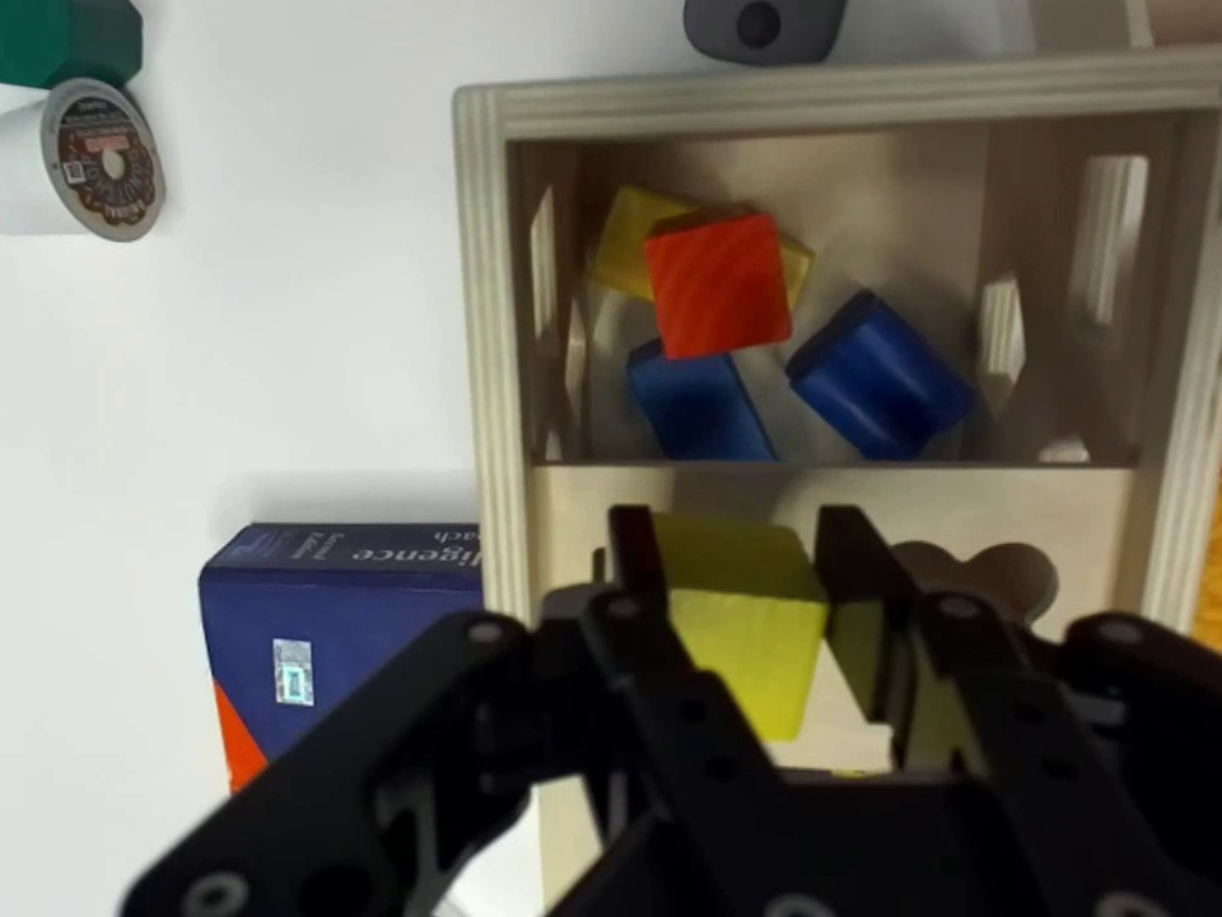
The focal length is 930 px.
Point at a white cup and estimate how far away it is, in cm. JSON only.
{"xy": [14, 166], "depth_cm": 28.3}
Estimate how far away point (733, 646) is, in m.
0.153
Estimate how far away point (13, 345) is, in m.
0.352
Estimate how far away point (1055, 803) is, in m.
0.083
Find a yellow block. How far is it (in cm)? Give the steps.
Pixel: (744, 637)
Edge pixels: (732, 520), (771, 743)
Size in the image = √((771 - 732)² + (743 - 520)²) = 226 px
Physical size ≈ 4.0 cm
Depth = focal length · physical size / size in the image = 930 · 4.0 / 226 = 16.5 cm
